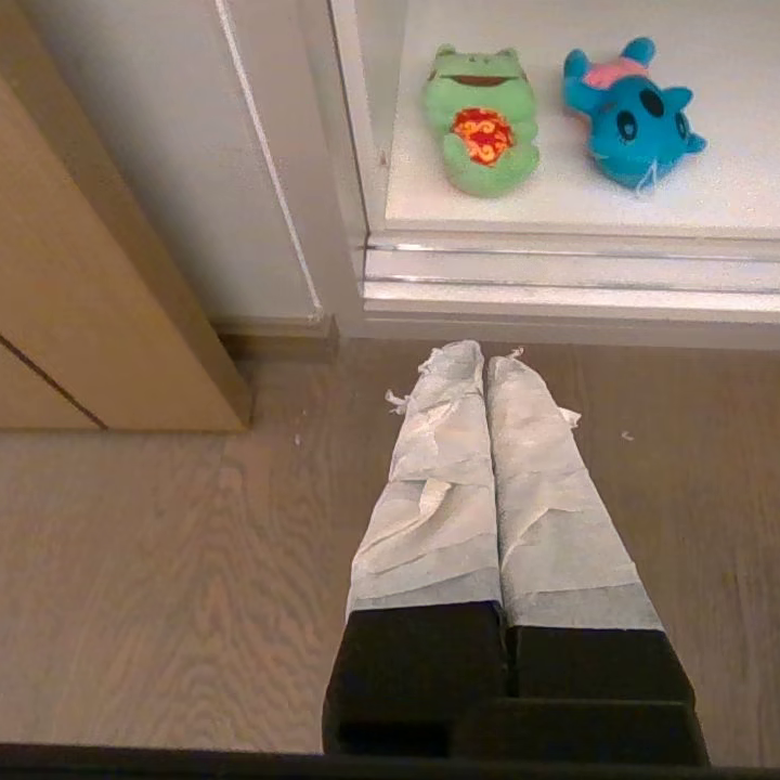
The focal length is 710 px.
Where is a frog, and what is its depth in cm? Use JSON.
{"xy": [479, 95], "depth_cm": 75.3}
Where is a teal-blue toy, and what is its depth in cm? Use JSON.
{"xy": [642, 139], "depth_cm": 71.7}
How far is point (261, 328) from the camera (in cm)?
75.5
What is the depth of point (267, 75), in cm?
46.9
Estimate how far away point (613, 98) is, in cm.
73.4
